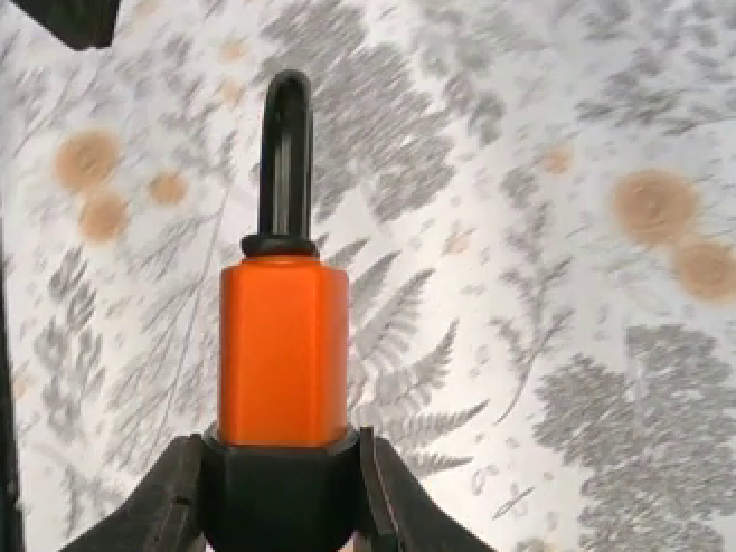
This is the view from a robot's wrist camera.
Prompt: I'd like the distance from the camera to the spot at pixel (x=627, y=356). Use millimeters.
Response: 409 millimeters.

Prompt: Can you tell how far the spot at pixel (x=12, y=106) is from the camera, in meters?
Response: 0.518 meters.

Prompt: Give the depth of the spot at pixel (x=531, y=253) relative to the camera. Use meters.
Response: 0.436 meters.

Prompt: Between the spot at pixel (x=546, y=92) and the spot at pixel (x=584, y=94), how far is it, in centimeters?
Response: 1.9 centimeters.

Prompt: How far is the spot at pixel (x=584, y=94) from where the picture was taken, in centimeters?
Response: 46.8 centimeters.

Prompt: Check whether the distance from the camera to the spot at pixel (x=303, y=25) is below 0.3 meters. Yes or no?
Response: No.

